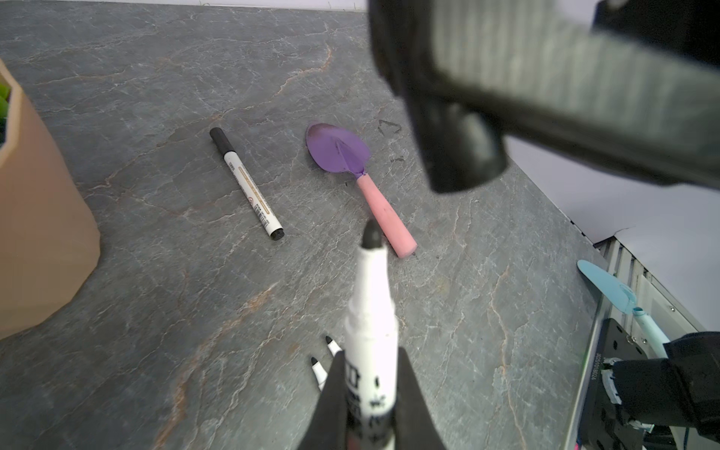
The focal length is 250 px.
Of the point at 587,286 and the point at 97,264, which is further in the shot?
the point at 587,286

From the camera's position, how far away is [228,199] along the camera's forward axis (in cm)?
25.6

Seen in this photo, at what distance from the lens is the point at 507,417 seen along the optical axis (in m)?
0.26

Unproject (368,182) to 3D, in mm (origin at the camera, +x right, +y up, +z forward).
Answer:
(4, 42, 298)

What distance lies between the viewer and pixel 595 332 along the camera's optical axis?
36.4 centimetres

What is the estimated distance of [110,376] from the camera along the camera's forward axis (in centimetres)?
17.0

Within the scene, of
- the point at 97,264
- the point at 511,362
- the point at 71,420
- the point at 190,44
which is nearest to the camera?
the point at 71,420

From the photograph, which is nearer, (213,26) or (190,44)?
(190,44)

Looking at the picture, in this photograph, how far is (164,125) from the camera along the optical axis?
26.8cm

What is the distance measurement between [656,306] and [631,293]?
0.464 feet

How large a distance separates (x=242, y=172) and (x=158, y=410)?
0.621 ft

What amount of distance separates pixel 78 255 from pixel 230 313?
10.2 cm

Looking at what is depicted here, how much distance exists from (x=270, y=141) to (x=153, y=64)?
0.16 m

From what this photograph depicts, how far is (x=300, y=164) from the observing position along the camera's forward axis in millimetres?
310

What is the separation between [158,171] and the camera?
0.799 feet

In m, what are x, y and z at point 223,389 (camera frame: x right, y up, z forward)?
(-0.105, -0.116, 0.188)

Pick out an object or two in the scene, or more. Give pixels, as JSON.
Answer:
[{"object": "pen", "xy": [372, 296]}]

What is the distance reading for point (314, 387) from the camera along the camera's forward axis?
20.9 centimetres
